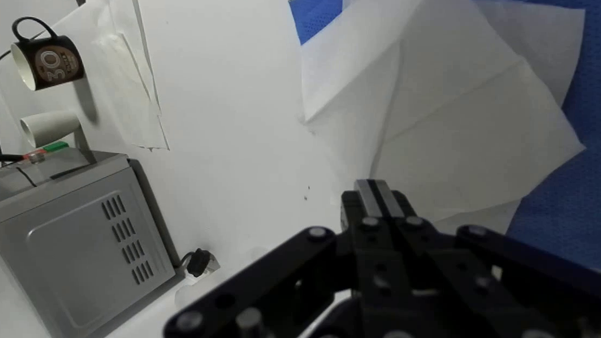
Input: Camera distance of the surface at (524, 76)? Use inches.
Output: Approximately 8.8 inches.
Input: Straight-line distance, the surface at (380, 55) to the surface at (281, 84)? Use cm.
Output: Approximately 14.5 centimetres.
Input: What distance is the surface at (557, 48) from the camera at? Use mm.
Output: Approximately 217 millimetres.
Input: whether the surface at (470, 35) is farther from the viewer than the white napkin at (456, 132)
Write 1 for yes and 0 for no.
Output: 0
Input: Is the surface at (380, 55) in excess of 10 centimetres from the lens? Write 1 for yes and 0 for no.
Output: 1
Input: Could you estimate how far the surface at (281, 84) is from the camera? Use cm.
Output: Approximately 39.5 centimetres.
